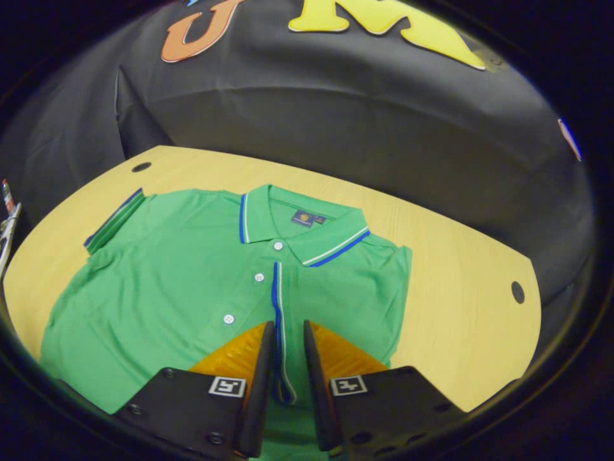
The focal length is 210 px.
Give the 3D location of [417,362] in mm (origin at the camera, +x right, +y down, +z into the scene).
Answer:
(111, 138, 136)

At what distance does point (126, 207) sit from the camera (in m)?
0.219

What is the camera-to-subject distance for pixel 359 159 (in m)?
0.353

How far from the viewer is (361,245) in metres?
0.253

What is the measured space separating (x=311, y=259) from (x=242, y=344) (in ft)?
0.435

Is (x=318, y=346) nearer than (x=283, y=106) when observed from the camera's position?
Yes

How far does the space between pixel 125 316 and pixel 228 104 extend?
462mm

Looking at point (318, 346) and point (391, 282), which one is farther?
point (391, 282)

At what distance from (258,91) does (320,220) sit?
0.315 metres

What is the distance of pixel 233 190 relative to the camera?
0.314m

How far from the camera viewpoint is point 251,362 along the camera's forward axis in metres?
0.085

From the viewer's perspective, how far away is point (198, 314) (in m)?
0.150

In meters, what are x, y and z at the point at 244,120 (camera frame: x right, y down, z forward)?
(-0.126, -0.267, 0.364)

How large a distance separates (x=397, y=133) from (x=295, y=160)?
0.213 metres

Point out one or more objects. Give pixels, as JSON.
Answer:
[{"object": "wooden table", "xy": [464, 320]}]

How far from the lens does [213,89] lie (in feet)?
1.038

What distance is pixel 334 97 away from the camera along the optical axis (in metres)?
0.283

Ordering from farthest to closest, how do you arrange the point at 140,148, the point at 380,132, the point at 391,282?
the point at 140,148 > the point at 380,132 > the point at 391,282
